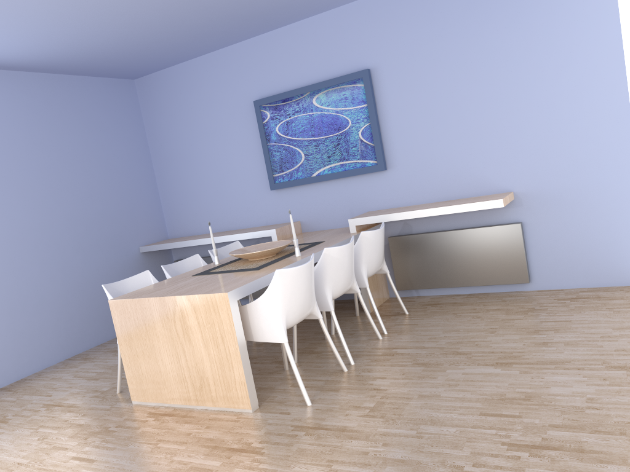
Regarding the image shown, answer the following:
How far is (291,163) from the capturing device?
533cm

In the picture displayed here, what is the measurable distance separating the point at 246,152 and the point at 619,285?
11.8ft

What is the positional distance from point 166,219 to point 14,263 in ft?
6.14

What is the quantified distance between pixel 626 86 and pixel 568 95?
38 centimetres

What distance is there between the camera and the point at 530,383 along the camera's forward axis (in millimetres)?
2861

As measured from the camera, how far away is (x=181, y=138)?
603 centimetres

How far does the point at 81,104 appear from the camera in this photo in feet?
18.2

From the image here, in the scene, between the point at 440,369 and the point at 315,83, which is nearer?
the point at 440,369

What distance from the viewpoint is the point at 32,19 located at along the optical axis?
12.5 feet

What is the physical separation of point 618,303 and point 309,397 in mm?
2291

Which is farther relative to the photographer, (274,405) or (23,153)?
(23,153)

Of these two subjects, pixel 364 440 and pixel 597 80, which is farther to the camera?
pixel 597 80

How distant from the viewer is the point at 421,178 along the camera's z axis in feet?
15.8

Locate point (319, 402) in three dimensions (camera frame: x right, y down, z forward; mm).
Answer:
(26, 951, 3106)

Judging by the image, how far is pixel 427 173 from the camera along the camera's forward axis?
4.77 m

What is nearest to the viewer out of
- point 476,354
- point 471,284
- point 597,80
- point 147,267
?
point 476,354

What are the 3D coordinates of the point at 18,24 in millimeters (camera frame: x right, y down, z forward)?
(-2099, -1499, 3858)

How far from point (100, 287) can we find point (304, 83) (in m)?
2.89

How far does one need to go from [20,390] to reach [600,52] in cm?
518

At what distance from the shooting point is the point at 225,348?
3145mm

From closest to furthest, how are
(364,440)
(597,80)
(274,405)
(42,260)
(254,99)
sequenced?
(364,440) < (274,405) < (597,80) < (42,260) < (254,99)

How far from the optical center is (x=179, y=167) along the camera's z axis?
6.12 metres

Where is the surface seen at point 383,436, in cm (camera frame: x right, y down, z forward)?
(33, 95, 260)
